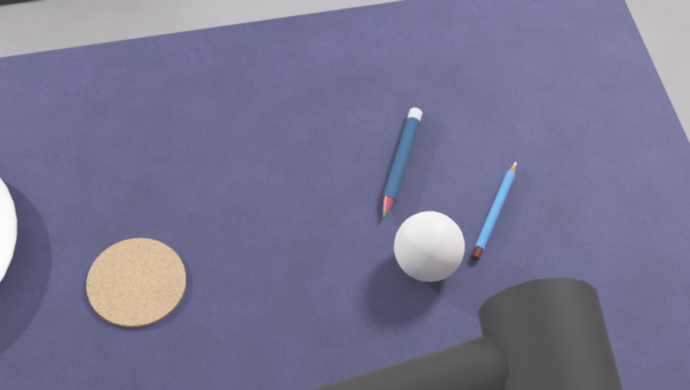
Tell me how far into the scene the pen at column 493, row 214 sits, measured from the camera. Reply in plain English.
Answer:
In camera coordinates, the pen at column 493, row 214 has a depth of 1.097 m.
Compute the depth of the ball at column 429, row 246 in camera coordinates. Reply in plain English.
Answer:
The ball at column 429, row 246 lies at roughly 1.014 m from the camera.
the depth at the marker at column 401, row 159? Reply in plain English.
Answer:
The marker at column 401, row 159 lies at roughly 1.123 m from the camera.
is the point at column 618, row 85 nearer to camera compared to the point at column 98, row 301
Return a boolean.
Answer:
False
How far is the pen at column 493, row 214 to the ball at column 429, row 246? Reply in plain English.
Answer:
The real-world distance between the pen at column 493, row 214 and the ball at column 429, row 246 is approximately 0.112 m.
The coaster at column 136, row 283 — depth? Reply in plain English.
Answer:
As far as I can tell, the coaster at column 136, row 283 is 1.051 m from the camera.
